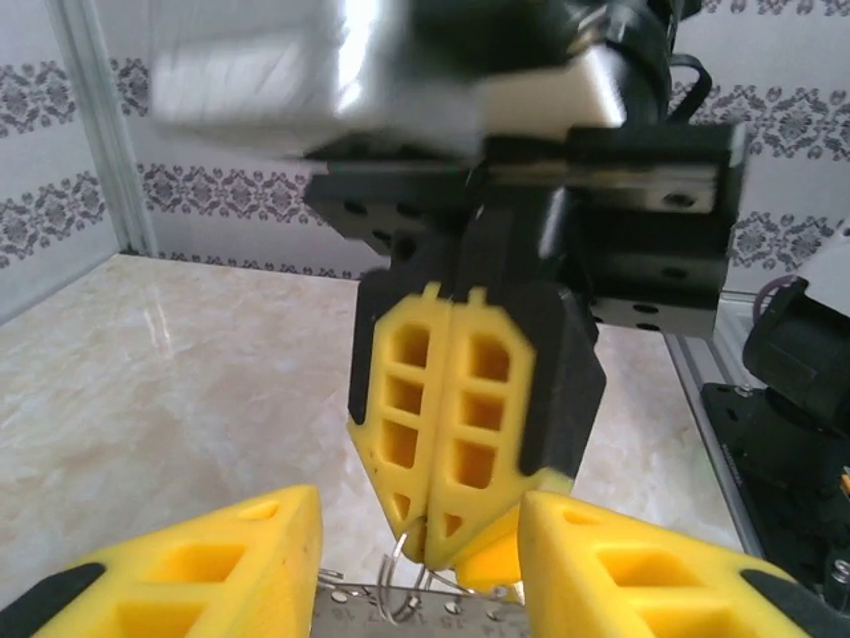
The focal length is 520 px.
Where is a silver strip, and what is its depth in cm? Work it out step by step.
Location: (89, 67)
Opposite edges: (86, 131), (123, 120)
Size in pixels = sqrt((123 - 86)^2 + (131 - 120)^2) = 39 px
Real size ≈ 4.8 cm
Distance from the camera = focal length * real size / size in pixels = 520 * 4.8 / 39 = 64.0 cm
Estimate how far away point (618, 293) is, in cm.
14.0
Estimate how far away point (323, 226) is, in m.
0.72
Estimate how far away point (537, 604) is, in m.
0.08
